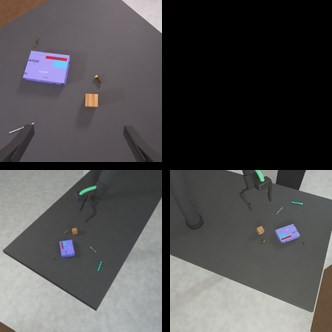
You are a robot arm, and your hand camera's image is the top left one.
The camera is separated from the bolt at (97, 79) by 263 millimetres.
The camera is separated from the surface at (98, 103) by 255 millimetres.
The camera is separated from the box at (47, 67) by 261 millimetres.
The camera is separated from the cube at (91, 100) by 231 millimetres.
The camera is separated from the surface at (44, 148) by 233 millimetres.
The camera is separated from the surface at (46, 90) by 267 millimetres.
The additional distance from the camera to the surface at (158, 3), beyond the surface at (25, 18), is 1189 millimetres.
